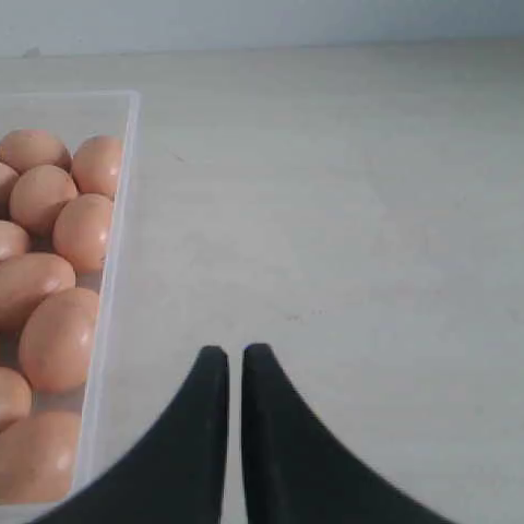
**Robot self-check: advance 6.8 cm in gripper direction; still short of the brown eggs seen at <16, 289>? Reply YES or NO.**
YES

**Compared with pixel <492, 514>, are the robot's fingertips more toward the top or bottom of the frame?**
top

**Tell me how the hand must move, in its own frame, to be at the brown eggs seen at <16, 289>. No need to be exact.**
12 cm to the left; 6 cm down; 16 cm forward

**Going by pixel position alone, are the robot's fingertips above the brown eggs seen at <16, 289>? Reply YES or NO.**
NO

